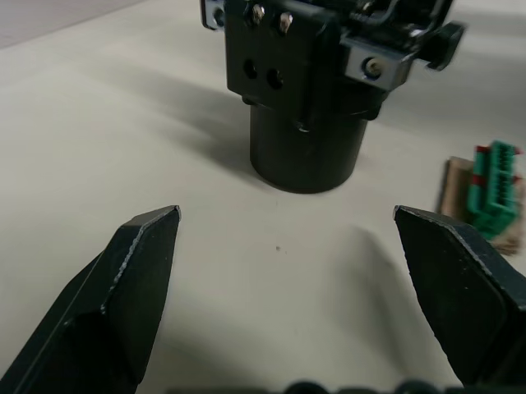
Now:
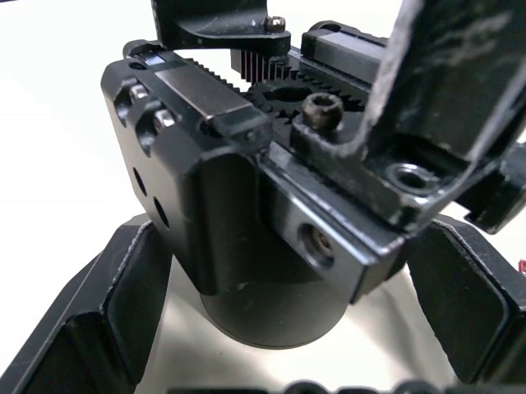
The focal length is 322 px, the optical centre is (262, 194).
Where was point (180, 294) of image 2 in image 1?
[250, 185]
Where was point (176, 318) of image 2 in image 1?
[251, 198]
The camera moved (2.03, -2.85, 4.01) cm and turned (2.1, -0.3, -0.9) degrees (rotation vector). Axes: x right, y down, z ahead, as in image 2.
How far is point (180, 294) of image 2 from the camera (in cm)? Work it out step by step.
Same point in image 1: (250, 185)
Lens distortion: small
With the camera's turn undone = (250, 185) rotated by (-2.1, 0.3, 0.9) degrees = (252, 197)
Shift in y = 197 - 294 = -97 px
Pixels from centre = 197 - 194 = 3 px
Depth = (focal length × move down - pixels from centre × move ahead) / shift = (322 × (-2.85) - 3 × 4.01) / (-97) = (-917.7 - 12.03) / (-97) = -929.73 / (-97) = 9.6 cm
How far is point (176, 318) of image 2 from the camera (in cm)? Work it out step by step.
Same point in image 1: (251, 198)
Lens distortion: small
With the camera's turn undone = (251, 198) rotated by (-2.1, 0.3, 0.9) degrees = (253, 210)
Shift in y = 210 - 318 = -108 px
Pixels from centre = 210 - 194 = 16 px
Depth = (focal length × move down - pixels from centre × move ahead) / shift = (322 × (-2.85) - 16 × 4.01) / (-108) = (-917.7 - 64.16) / (-108) = -981.86 / (-108) = 9.1 cm
